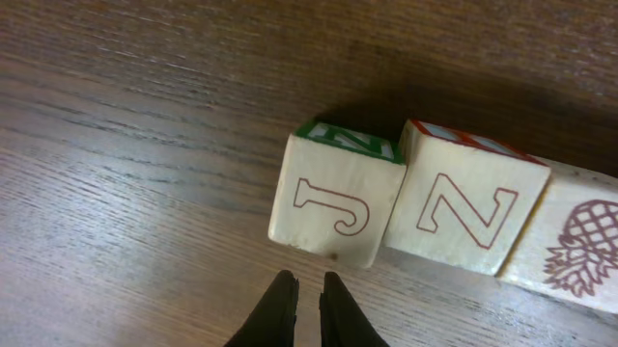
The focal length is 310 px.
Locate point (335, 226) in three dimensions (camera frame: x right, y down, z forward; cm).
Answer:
(0.7, 1.4, 8.0)

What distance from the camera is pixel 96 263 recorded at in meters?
0.14

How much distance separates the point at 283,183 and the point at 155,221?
0.07m

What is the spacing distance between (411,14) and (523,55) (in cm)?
3.4

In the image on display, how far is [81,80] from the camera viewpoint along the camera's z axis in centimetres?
11.4

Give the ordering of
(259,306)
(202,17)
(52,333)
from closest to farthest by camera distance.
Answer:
1. (259,306)
2. (202,17)
3. (52,333)

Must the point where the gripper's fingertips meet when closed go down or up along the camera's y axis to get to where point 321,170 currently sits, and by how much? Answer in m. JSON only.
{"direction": "up", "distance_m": 0.035}

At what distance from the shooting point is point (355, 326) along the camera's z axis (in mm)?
62

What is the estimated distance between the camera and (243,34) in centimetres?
10.0

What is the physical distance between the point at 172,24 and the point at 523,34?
107mm

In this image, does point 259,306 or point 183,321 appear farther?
point 183,321

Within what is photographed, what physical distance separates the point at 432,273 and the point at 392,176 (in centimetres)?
5.9

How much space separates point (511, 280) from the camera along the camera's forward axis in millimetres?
77

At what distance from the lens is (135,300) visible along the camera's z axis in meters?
0.14

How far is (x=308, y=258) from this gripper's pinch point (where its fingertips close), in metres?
0.03

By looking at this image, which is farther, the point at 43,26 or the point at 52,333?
the point at 52,333

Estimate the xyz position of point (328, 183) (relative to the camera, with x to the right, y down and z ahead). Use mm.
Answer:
(6, 3, 77)

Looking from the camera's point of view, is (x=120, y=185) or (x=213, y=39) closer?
(x=213, y=39)

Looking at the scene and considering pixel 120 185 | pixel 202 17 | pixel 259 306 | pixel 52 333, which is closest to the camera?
pixel 259 306

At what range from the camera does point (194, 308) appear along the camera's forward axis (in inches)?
5.45

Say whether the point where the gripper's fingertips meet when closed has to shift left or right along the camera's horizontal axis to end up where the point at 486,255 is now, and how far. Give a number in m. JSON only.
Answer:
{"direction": "right", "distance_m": 0.044}

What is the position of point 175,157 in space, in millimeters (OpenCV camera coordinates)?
(-49, -6, 117)

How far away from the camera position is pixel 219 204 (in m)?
0.12

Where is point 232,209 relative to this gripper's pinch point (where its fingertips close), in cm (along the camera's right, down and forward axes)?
(-2.8, -2.1, 2.5)

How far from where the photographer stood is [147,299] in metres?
0.14

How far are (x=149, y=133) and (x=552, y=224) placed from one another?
0.13 meters

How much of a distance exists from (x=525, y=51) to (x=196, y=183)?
0.378ft
